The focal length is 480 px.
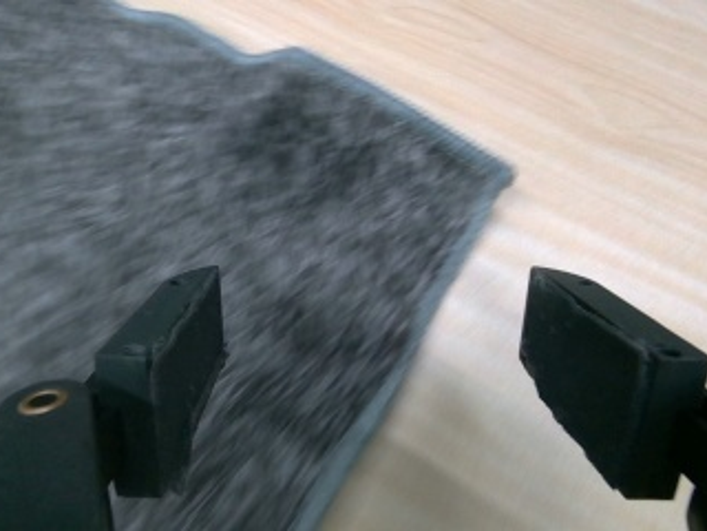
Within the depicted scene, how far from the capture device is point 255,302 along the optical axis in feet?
0.441

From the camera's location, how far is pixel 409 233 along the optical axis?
145 mm

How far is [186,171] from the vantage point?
5.91 inches

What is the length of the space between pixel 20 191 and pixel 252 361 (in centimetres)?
9.3

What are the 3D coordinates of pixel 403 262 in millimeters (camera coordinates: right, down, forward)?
(14, -1, 141)

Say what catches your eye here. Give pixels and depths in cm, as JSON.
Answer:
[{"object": "cloth", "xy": [140, 167], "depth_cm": 15.0}]

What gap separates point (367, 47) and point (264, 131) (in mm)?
51

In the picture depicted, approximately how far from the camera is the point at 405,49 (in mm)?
173

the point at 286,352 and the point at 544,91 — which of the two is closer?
the point at 286,352

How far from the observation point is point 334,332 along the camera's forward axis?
132mm

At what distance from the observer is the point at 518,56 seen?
17.4 cm

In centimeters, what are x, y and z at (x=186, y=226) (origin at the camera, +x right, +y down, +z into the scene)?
(-5.0, -1.2, 14.3)

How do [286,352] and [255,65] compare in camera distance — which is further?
[255,65]

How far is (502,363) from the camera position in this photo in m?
0.131

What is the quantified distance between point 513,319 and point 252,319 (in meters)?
0.073

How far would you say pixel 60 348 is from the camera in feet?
0.379

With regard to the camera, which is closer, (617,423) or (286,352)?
(617,423)

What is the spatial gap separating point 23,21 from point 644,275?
231 mm
